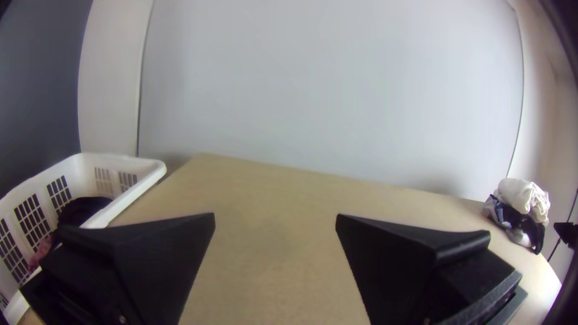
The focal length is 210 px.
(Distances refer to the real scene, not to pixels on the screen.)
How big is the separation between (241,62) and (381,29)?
1.541 ft

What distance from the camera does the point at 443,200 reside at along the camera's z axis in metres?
0.502

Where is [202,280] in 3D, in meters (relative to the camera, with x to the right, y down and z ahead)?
(-0.081, 0.130, 0.200)

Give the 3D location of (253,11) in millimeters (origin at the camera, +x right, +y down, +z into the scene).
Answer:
(-64, -488, 517)

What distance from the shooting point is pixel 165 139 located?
0.703m

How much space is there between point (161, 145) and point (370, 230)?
80.3cm

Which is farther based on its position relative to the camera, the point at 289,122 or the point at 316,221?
the point at 289,122

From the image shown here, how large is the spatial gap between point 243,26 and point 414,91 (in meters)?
0.602

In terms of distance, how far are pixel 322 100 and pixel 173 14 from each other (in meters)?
0.615

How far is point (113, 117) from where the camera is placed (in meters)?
0.689

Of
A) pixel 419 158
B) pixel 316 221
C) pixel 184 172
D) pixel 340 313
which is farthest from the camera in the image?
pixel 419 158

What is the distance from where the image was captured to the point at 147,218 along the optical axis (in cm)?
27.7

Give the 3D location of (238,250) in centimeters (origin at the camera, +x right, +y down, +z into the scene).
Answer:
(-4.7, 11.2, 25.9)

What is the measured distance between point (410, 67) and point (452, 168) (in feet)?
1.498

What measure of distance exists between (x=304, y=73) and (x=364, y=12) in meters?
0.306

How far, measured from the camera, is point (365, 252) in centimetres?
7.6

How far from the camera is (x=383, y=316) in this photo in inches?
2.15

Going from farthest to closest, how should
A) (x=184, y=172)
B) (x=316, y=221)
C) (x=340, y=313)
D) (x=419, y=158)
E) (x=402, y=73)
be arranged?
(x=419, y=158), (x=402, y=73), (x=184, y=172), (x=316, y=221), (x=340, y=313)

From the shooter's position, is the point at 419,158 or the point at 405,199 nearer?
the point at 405,199

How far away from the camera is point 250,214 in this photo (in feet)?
1.122

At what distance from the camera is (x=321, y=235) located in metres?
0.314

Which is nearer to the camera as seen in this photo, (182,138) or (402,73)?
(402,73)

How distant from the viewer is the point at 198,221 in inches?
3.41
